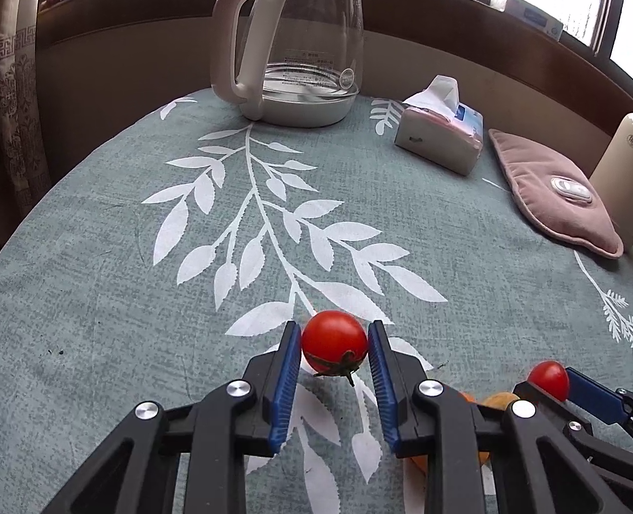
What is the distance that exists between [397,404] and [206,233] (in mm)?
150

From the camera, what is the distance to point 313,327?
0.12 meters

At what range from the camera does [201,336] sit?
5.47 inches

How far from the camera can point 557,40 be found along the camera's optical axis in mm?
315

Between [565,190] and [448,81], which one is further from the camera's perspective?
[448,81]

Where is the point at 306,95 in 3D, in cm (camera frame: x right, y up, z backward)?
(-1.3, 17.3, -30.0)

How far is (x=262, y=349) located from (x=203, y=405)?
0.235 feet

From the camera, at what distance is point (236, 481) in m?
0.05

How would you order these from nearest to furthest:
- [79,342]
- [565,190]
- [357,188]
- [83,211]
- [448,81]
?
1. [79,342]
2. [83,211]
3. [357,188]
4. [565,190]
5. [448,81]

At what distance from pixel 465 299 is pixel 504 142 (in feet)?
0.97

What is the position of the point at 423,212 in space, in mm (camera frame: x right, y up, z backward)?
(83, 35, -227)

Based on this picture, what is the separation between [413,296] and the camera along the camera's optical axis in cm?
17.5

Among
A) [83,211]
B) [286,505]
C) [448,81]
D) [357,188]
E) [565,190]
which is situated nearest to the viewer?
[286,505]

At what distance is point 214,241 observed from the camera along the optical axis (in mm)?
178

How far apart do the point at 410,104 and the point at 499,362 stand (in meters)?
0.26

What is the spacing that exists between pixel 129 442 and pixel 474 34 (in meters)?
0.60

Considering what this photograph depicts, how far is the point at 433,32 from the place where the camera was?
14.98 inches

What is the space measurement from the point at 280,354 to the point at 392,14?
20.49 inches

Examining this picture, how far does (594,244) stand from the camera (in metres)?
0.23

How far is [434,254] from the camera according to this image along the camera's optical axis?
0.20 metres

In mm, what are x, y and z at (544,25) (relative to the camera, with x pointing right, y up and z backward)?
(388, 402, -306)

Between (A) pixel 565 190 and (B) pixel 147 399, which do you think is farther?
(A) pixel 565 190

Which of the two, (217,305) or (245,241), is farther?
(245,241)
